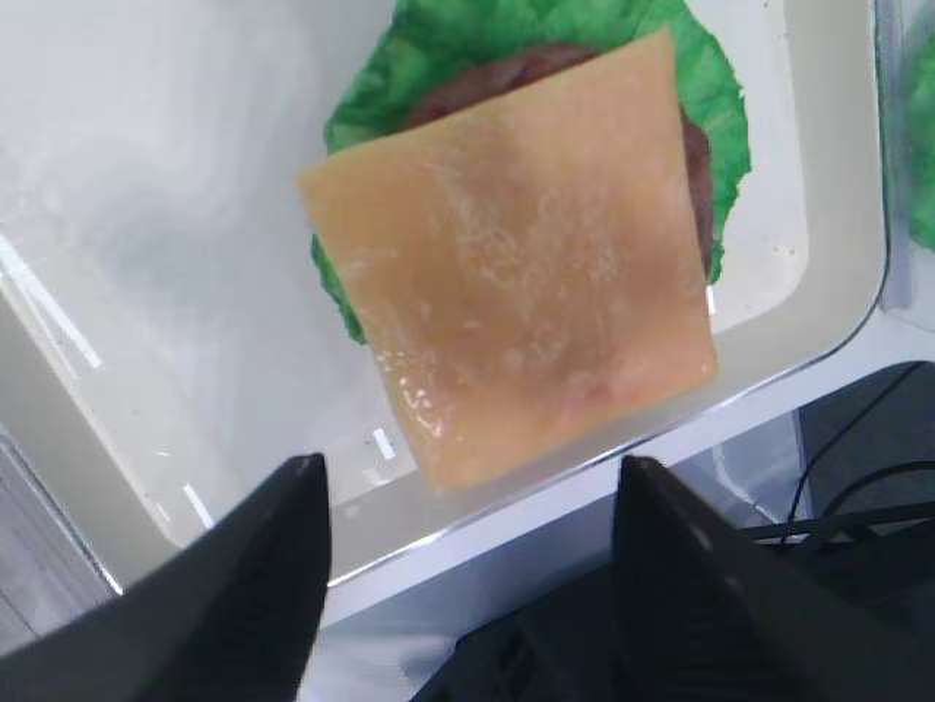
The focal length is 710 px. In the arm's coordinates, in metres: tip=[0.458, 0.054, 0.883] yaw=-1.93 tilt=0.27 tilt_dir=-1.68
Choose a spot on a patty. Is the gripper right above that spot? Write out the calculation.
Patty: at (533, 65)
Where the gripper would land: (415, 377)
Gap right in the image ≈ 0.029 m
Gap up in the image ≈ 0.068 m
Image right, in the arm's axes = (cos(yaw), sin(yaw)) = (cos(-1.93), sin(-1.93)) = (-0.352, -0.936)
Image up, in the arm's axes = (-sin(yaw), cos(yaw)) = (0.936, -0.352)
Move = gap right × image right + gap up × image up = 0.029 × (-0.352, -0.936) + 0.068 × (0.936, -0.352) = (0.053, -0.051) m
Goal = tip + move = (0.458, 0.054) + (0.053, -0.051) = (0.511, 0.003) m
Distance to move = √(0.053² + (-0.051)²) = 0.074 m
Lined up (within 0.02 m)? 0.074 ≥ 0.02, so no
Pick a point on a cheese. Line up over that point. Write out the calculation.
Cheese: at (512, 244)
Where the gripper would land: (415, 377)
Gap right in the image ≈ 0.023 m
Gap up in the image ≈ 0.031 m
Image right, in the arm's axes = (cos(yaw), sin(yaw)) = (cos(-1.93), sin(-1.93)) = (-0.352, -0.936)
Image up, in the arm's axes = (-sin(yaw), cos(yaw)) = (0.936, -0.352)
Move = gap right × image right + gap up × image up = 0.023 × (-0.352, -0.936) + 0.031 × (0.936, -0.352) = (0.021, -0.032) m
Goal = tip + move = (0.458, 0.054) + (0.021, -0.032) = (0.479, 0.022) m
Distance to move = √(0.021² + (-0.032)²) = 0.038 m
Already lined up (within 0.02 m)? 0.038 ≥ 0.02, so no
